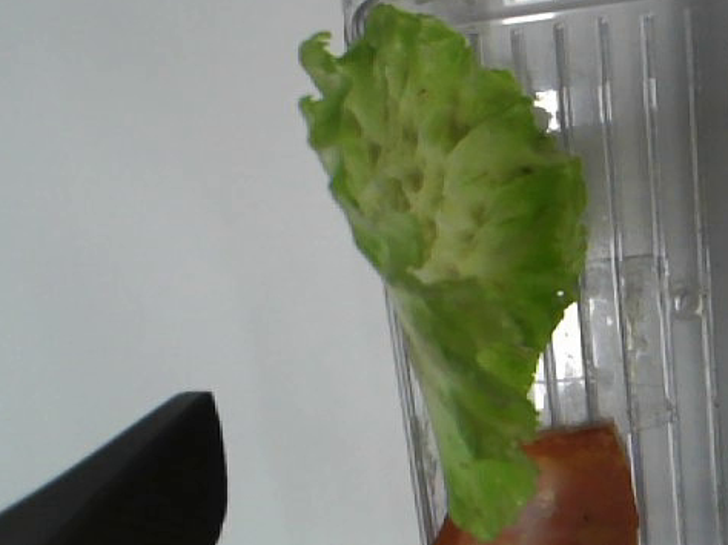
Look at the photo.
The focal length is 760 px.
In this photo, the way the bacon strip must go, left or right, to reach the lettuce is left.
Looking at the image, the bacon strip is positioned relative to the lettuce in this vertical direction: down.
